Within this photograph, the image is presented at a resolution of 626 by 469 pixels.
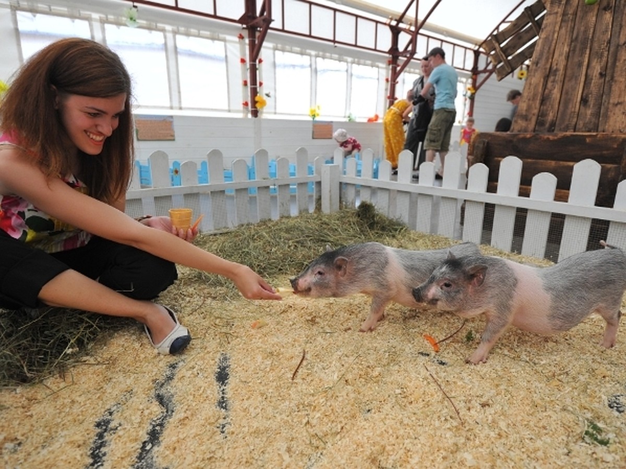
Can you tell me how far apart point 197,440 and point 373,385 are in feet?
2.05

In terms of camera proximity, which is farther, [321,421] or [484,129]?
[484,129]

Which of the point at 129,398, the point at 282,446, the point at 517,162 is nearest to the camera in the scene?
the point at 282,446

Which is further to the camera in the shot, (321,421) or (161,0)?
(161,0)

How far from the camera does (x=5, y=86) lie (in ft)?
7.06

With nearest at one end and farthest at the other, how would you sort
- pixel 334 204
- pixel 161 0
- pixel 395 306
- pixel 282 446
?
pixel 282 446 < pixel 395 306 < pixel 334 204 < pixel 161 0

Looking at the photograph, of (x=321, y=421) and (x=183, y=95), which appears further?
(x=183, y=95)

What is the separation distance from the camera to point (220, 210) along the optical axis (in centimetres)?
324

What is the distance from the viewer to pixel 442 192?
3164mm

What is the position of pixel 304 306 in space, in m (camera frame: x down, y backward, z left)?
(0.39, -2.06, 0.05)

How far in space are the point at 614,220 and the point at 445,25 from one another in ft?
30.2

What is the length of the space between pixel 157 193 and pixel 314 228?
1.25 m

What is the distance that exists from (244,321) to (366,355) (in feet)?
2.15

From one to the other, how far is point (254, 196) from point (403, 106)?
4.16 m

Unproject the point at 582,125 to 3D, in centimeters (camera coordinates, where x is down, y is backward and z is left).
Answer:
(-84, -297, -209)

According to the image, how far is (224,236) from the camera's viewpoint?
124 inches

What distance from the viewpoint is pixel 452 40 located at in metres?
10.8

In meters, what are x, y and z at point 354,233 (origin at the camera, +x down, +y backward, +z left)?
(-0.01, -3.12, -0.34)

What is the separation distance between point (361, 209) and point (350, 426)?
2256 millimetres

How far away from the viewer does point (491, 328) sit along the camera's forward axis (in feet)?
4.84

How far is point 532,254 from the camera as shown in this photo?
9.17 ft

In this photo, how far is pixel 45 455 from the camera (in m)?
1.13

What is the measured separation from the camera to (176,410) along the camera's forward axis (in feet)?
4.30
